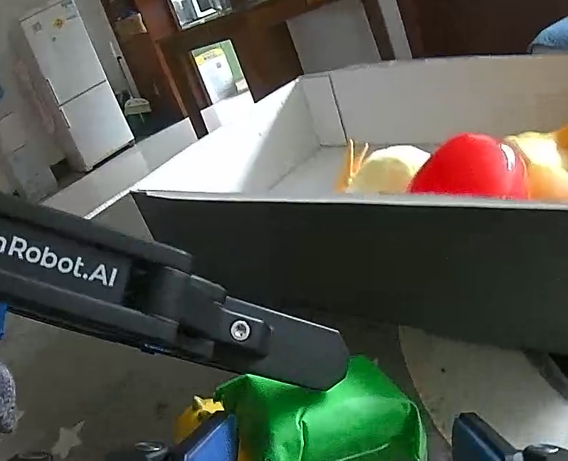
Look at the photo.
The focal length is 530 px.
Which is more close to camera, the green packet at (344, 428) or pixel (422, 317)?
The green packet at (344, 428).

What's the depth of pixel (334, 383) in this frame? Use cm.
~16 cm.

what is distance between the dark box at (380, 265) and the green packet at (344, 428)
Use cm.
~8 cm.

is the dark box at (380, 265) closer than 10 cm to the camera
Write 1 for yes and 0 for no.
0

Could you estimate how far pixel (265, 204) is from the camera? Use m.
~0.24 m.

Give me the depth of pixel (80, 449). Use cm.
~24 cm.

